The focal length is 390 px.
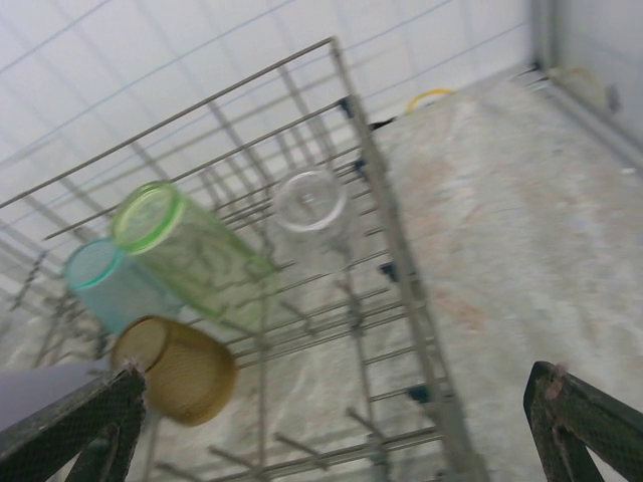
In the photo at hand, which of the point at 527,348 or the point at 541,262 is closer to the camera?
the point at 527,348

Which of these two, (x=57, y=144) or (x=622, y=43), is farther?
(x=57, y=144)

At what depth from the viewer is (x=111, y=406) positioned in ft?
0.268

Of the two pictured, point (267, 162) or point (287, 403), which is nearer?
point (287, 403)

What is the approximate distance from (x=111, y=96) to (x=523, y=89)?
0.527 m

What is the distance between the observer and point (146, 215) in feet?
0.936

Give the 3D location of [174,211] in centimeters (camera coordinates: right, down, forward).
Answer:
(-10.7, -2.1, 27.7)

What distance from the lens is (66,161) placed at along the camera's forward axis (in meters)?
0.567

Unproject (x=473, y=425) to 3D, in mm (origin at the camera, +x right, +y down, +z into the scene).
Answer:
(104, 129, 274)

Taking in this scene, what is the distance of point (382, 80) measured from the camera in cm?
54.2

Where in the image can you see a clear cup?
(310, 206)

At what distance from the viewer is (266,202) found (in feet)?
1.823

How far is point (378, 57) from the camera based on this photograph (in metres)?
0.519

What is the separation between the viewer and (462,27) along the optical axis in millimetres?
504

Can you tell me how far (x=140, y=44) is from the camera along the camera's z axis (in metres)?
0.474

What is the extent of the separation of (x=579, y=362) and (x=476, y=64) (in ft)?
1.400

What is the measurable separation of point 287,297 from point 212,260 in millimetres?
129

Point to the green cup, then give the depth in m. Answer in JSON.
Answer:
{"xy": [181, 246], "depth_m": 0.281}

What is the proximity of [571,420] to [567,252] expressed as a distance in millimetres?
293
